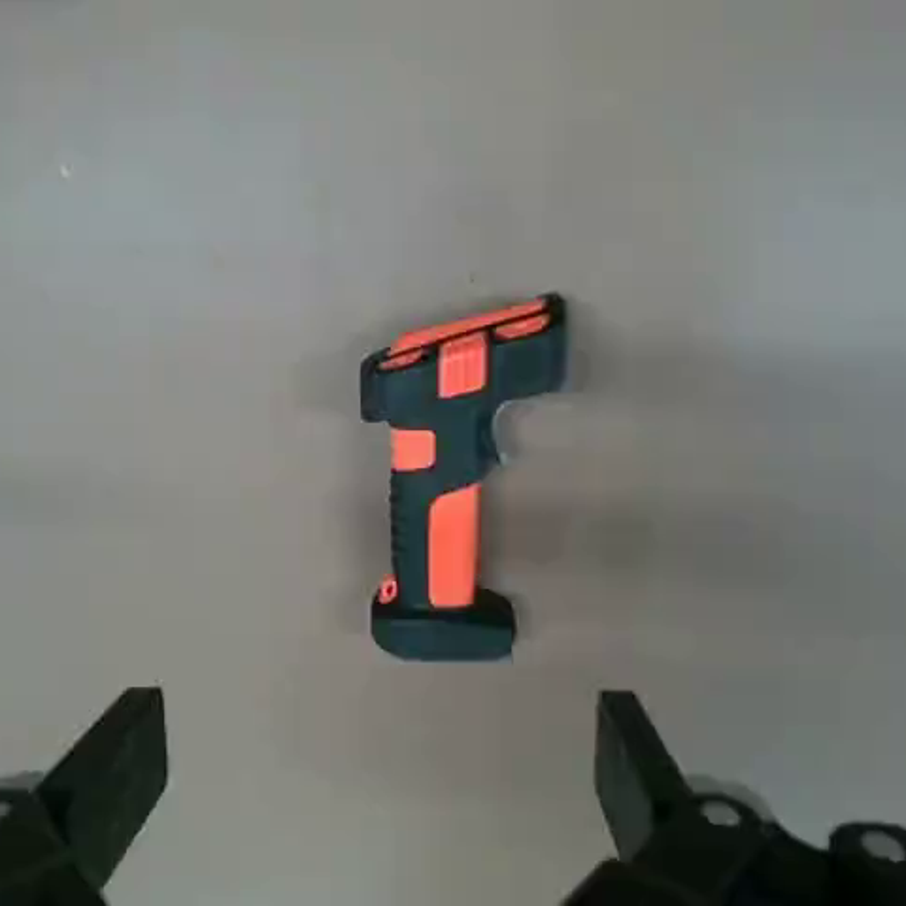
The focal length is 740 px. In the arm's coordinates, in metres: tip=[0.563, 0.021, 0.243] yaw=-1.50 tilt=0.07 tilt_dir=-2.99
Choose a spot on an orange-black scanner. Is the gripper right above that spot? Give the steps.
Orange-black scanner: at (450, 472)
Spot straight below the gripper: (411, 485)
Offset right in the image ≈ 0.019 m
Offset up in the image ≈ 0.007 m
Image right, in the arm's axes = (cos(yaw), sin(yaw)) = (cos(-1.50), sin(-1.50)) = (0.071, -0.997)
Image up, in the arm's axes = (-sin(yaw), cos(yaw)) = (0.997, 0.071)
Move = offset right · image right + offset up · image up = 0.019 · (0.071, -0.997) + 0.007 · (0.997, 0.071) = (0.008, -0.018) m
Goal = tip + move = (0.563, 0.021) + (0.008, -0.018) = (0.571, 0.003) m
Distance to move = √(0.008² + (-0.018)²) = 0.01970 m
Lined up (within 0.02 m)? 0.01970 < 0.02, so yes
